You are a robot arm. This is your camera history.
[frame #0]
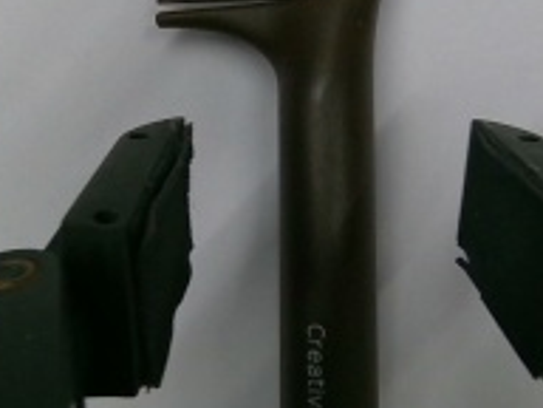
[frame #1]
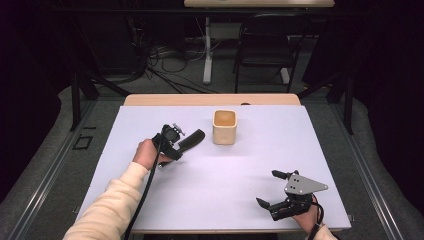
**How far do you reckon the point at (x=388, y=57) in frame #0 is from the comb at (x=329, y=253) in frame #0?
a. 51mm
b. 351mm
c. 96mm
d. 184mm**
a. 51mm

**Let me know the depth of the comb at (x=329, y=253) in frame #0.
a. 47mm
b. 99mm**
b. 99mm

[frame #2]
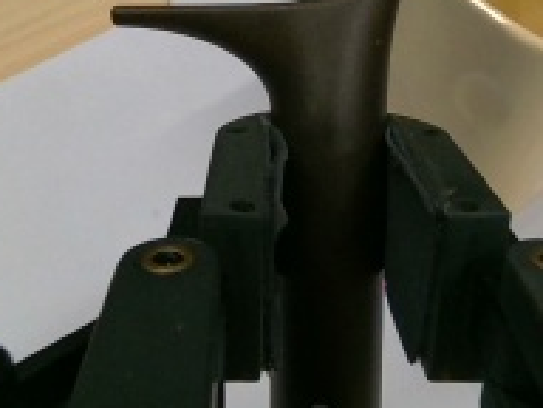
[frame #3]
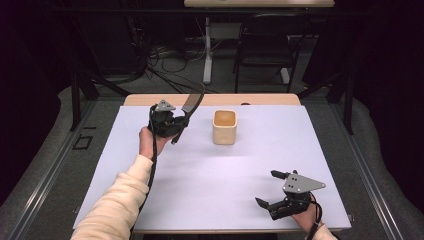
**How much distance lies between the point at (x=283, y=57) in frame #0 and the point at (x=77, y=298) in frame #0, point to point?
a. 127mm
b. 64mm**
b. 64mm

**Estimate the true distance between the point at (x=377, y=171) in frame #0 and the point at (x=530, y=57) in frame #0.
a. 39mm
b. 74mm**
a. 39mm

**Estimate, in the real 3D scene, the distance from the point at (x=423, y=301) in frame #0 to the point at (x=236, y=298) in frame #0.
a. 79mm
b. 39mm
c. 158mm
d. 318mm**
b. 39mm

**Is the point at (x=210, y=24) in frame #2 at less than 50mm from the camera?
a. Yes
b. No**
b. No

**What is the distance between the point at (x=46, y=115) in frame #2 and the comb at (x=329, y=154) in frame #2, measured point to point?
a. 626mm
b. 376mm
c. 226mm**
c. 226mm

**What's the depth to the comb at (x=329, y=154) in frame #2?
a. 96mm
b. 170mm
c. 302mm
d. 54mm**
a. 96mm

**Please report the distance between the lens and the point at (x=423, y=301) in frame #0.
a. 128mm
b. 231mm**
a. 128mm

